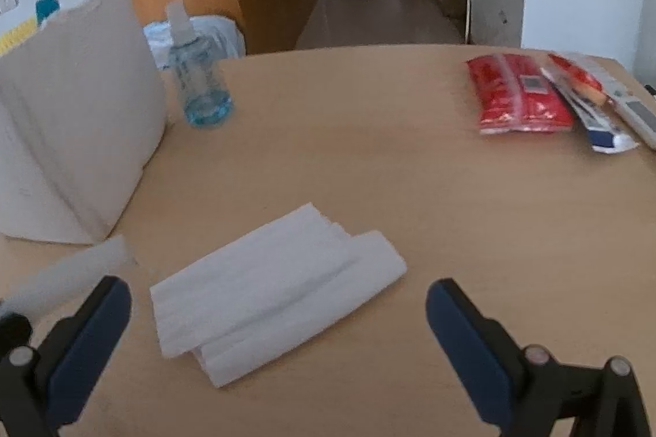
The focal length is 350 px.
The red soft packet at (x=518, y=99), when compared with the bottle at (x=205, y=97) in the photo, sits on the right.
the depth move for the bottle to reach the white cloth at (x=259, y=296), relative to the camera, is closer
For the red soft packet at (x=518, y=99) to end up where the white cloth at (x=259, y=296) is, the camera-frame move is 19.6 cm to the left, 12.3 cm down and 4.6 cm back.
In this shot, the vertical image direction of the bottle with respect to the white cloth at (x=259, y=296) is up.
